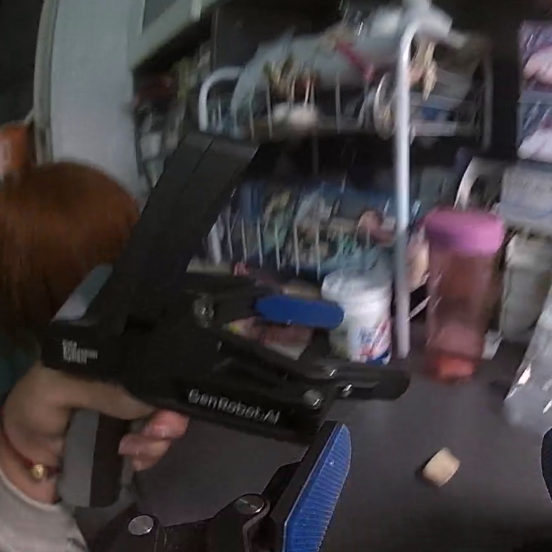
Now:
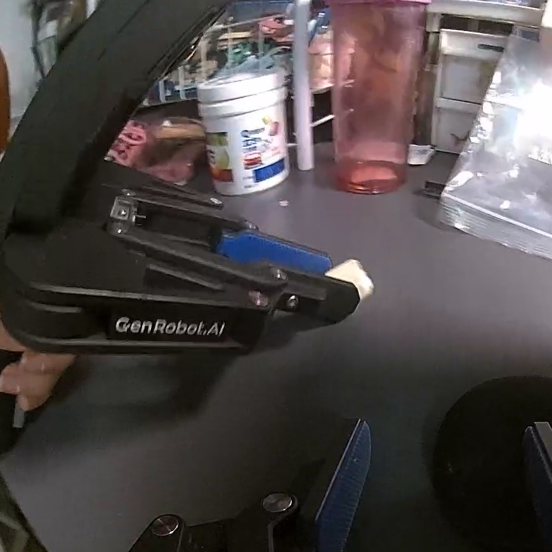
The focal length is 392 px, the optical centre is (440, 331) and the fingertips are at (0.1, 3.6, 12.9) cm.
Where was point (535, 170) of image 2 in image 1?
out of view
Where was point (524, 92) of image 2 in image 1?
out of view
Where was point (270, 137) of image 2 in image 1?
[380, 335]
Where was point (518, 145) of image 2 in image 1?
out of view
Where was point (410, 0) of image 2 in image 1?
[485, 248]
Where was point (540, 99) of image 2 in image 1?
out of view
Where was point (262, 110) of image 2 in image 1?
[374, 313]
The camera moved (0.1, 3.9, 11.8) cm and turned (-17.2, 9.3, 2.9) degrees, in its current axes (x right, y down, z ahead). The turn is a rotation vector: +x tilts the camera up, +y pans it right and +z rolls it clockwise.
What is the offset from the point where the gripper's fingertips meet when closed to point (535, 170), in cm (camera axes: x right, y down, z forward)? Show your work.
Match in image 1: out of view, so can't triangulate
Depth ~ 24.4 cm
Right of the camera ~ 6.4 cm
Down from the camera ~ -10.9 cm
Offset = (right, down, depth) - fingertips = (6.4, -10.9, 24.4) - (0.1, 3.6, 12.9) = (6.3, -14.5, 11.5) cm
Is that point where the fingertips would close? no
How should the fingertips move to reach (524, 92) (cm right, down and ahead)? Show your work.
Match in image 1: out of view, so can't triangulate
Depth ~ 24.2 cm
Right of the camera ~ 6.1 cm
Down from the camera ~ -17.4 cm
Offset = (right, down, depth) - fingertips = (6.1, -17.4, 24.2) - (0.1, 3.6, 12.9) = (6.0, -21.0, 11.3) cm
Is that point where the fingertips would close? no
